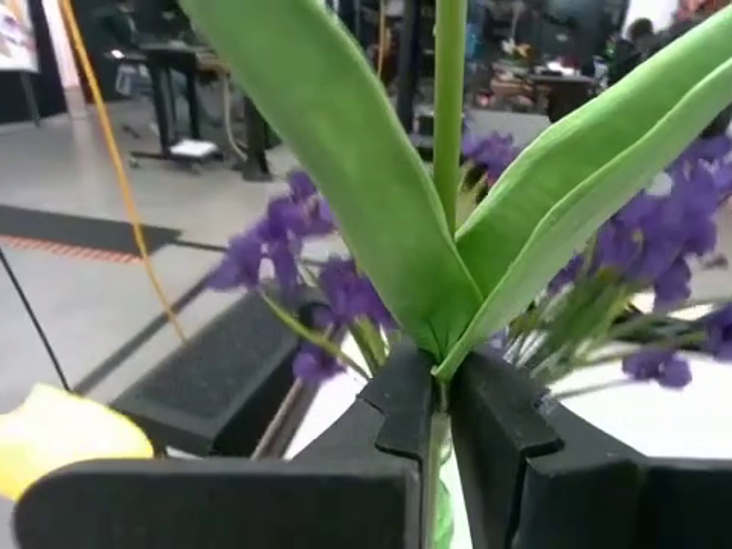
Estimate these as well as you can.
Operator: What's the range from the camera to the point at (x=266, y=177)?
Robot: In this image, the depth of the point at (x=266, y=177) is roughly 4.242 m.
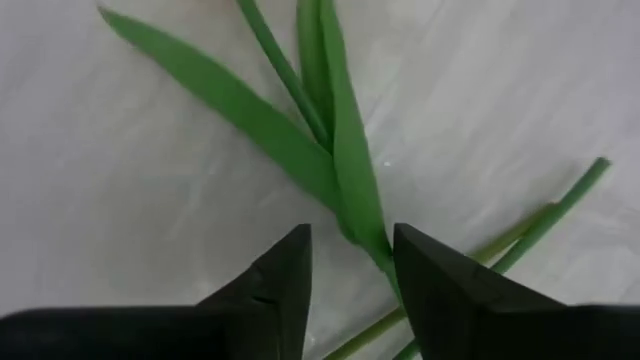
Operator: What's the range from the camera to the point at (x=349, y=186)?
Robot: In this image, the depth of the point at (x=349, y=186) is roughly 0.115 m.
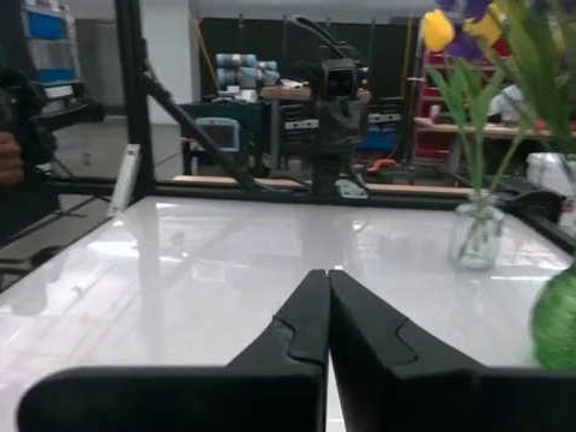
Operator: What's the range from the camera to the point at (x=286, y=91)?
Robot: In this image, the depth of the point at (x=286, y=91) is roughly 2.706 m.
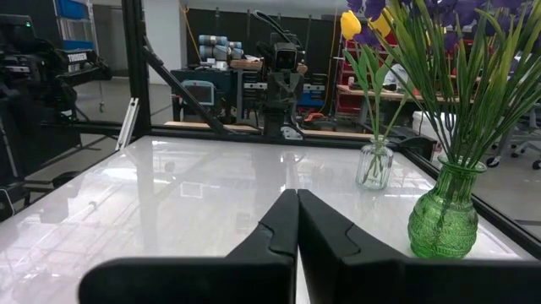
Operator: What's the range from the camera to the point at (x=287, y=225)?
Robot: In this image, the depth of the point at (x=287, y=225) is roughly 0.074 m.
